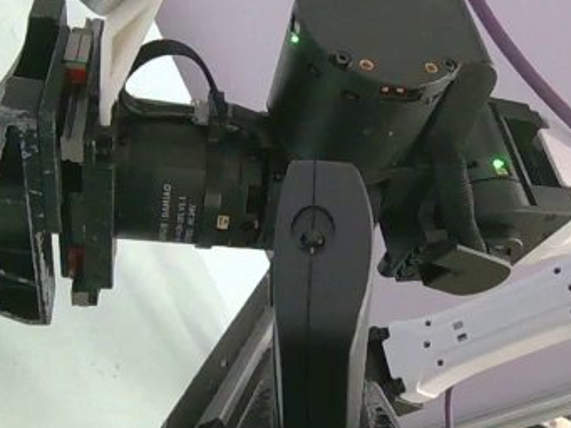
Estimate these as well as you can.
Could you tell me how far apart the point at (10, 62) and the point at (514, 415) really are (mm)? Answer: 722 mm or so.
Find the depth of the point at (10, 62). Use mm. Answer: Around 471 mm.
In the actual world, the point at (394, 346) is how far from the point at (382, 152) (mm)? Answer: Approximately 325 mm.
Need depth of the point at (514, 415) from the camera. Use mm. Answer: Looks like 841 mm.
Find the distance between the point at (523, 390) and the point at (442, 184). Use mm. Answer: The distance is about 691 mm.
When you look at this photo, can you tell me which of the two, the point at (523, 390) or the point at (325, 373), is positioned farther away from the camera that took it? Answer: I'd go with the point at (523, 390).
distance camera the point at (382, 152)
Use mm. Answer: About 227 mm from the camera.
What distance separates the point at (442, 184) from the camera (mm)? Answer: That's 257 mm.
